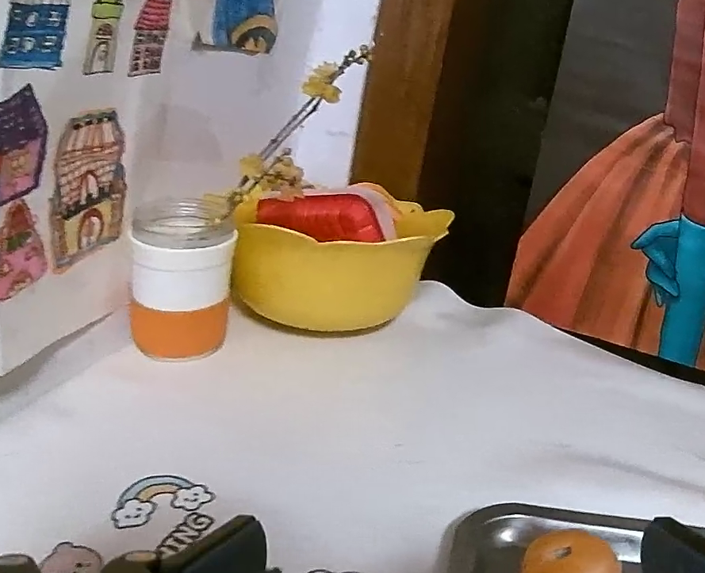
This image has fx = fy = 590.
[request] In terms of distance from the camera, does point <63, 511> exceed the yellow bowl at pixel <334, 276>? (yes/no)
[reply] no
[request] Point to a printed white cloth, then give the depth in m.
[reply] <330, 431>, 0.374 m
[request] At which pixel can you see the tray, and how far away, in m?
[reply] <488, 528>, 0.284 m
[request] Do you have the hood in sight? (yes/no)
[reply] no
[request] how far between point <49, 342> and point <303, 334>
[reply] roughly 0.217 m
